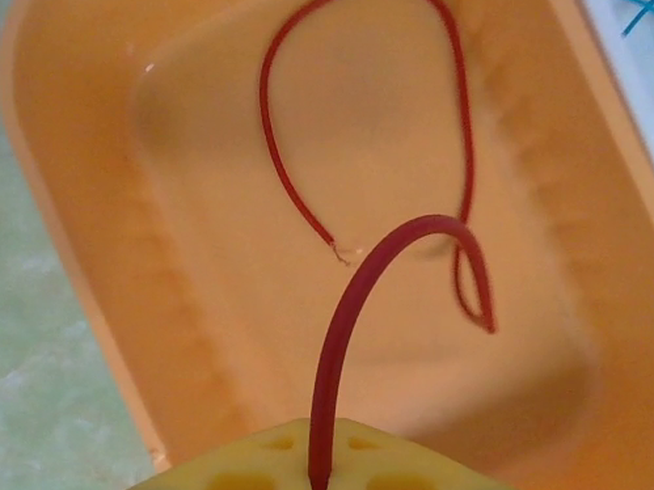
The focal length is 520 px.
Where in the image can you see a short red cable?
[461, 109]

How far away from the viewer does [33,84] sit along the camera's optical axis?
0.519ft

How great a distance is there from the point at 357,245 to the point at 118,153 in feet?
0.330

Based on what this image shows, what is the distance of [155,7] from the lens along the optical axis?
0.605 feet

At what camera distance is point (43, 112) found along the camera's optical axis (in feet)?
0.529

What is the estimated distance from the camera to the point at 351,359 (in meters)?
0.209

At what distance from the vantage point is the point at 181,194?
0.211m

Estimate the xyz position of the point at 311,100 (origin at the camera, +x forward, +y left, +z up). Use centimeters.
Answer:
(20.8, 0.6, 5.8)

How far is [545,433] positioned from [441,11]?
17.0 cm

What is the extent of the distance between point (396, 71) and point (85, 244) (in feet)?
0.432

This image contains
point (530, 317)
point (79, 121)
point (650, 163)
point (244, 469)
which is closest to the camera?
point (244, 469)

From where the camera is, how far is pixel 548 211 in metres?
0.195

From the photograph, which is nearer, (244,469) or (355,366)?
(244,469)

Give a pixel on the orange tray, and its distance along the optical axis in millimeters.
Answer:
[66,202], 157 millimeters

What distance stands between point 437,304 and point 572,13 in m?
0.111

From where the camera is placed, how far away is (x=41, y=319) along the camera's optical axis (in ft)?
0.727

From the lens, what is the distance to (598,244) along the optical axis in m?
0.173

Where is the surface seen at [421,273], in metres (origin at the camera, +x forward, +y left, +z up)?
(0.207, -0.038, -0.011)

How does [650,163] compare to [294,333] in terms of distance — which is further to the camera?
[294,333]
